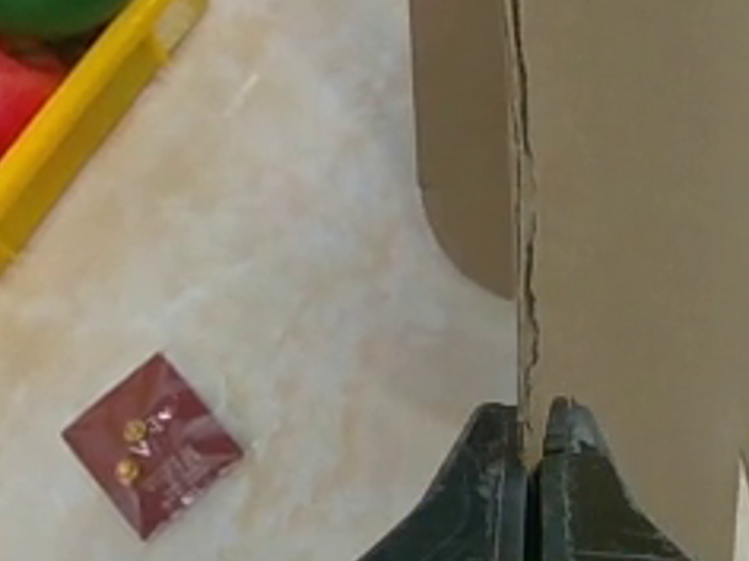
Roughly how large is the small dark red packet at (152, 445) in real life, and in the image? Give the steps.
Real size ~ 5.8 cm
Endpoints: (103, 485), (204, 404)
Apparent size = sqrt((204 - 103)**2 + (485 - 404)**2) = 129 px
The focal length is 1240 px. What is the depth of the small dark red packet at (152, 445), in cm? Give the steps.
Depth = focal length * real size / apparent size = 1240 * 5.8 / 129 = 55.8 cm
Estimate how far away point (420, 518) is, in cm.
10.5
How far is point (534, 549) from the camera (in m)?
0.10
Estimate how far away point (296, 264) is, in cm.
60.4
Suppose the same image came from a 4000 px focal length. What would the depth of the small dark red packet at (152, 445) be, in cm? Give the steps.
Depth = focal length * real size / apparent size = 4000 * 5.8 / 129 = 179.8 cm
